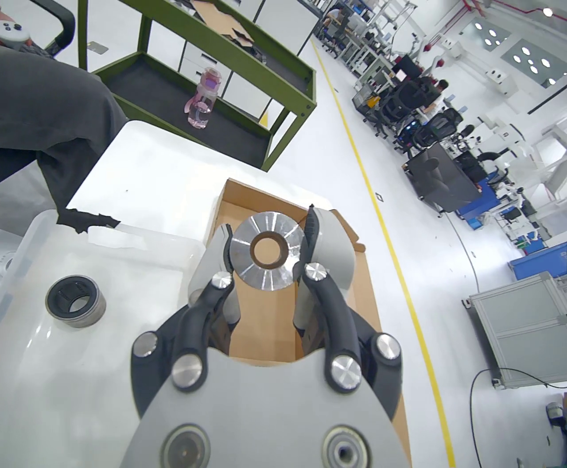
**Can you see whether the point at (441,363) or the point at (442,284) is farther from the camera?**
The point at (442,284).

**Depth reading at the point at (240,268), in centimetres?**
11.0 cm.

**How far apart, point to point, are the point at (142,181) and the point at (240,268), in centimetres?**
41.5 cm.

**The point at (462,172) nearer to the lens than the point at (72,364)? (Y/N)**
N.

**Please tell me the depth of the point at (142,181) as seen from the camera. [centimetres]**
42.0 cm.

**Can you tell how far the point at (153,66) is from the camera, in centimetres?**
87.0 cm.

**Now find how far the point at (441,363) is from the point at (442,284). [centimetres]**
92.7 cm.

